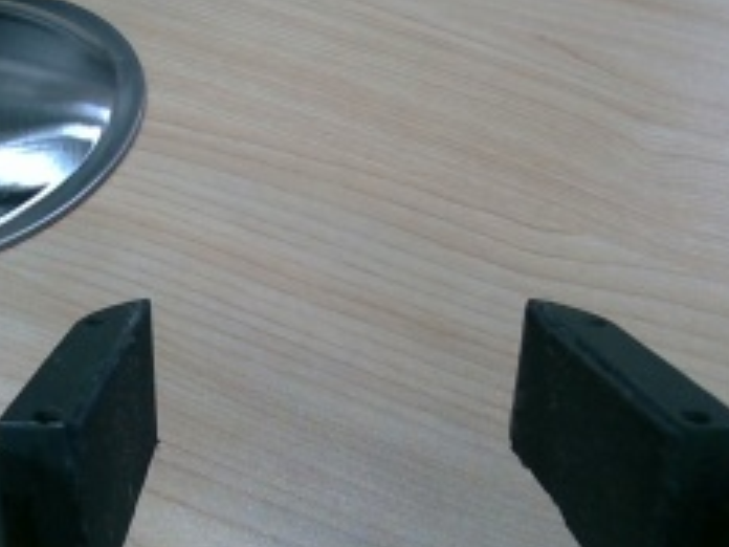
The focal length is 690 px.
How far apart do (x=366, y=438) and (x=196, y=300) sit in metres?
0.061

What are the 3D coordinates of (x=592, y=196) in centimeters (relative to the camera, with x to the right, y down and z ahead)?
(7.1, -2.4, 22.8)

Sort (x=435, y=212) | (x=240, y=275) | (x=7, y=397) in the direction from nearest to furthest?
(x=7, y=397) < (x=240, y=275) < (x=435, y=212)

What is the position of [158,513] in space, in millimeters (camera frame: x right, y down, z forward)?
(-48, 56, 152)

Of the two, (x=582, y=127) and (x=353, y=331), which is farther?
(x=582, y=127)

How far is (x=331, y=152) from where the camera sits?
0.230 meters

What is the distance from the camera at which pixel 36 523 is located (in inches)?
2.57

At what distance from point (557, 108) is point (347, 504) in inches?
6.41

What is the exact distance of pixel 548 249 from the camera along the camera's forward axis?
0.212m

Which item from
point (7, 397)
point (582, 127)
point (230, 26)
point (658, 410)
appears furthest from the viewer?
point (230, 26)

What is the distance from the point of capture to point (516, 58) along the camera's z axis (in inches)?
10.60

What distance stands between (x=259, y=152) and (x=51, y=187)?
0.067 meters

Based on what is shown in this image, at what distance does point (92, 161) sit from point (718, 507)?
195mm

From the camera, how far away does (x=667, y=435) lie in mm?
73

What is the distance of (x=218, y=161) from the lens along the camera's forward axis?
222mm

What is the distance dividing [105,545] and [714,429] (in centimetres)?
6.6

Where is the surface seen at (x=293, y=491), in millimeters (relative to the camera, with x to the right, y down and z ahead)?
(-17, 52, 159)

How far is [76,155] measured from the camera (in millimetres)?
212

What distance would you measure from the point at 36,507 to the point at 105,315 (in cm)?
3.3

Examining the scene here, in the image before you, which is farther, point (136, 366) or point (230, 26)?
point (230, 26)

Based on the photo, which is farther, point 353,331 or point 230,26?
point 230,26

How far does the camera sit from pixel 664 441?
74 millimetres

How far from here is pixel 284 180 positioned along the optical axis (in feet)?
0.721
